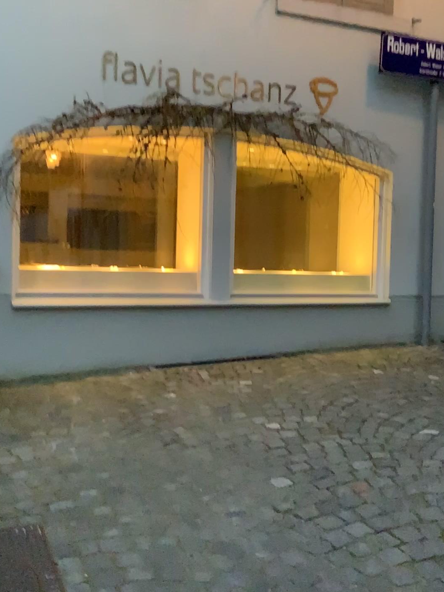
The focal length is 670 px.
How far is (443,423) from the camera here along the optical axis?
367cm

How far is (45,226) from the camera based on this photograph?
4.88 metres

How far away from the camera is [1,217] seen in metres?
4.60

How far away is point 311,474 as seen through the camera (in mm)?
3074

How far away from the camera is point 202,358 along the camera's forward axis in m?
5.01

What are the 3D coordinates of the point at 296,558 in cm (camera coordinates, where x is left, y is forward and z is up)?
(-26, 239, -92)

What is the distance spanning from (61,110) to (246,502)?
3.12 meters

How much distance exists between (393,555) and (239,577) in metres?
0.57

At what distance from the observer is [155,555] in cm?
238

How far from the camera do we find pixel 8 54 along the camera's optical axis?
449 cm

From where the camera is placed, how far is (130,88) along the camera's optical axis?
4.83m

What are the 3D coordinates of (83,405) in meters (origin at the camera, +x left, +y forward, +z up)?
(0.83, 4.00, -0.66)

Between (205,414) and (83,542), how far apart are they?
4.94 feet

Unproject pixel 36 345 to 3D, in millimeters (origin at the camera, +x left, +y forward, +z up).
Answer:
(1331, 4743, -356)

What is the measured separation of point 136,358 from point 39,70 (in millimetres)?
2174

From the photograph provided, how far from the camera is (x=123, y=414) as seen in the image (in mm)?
3848
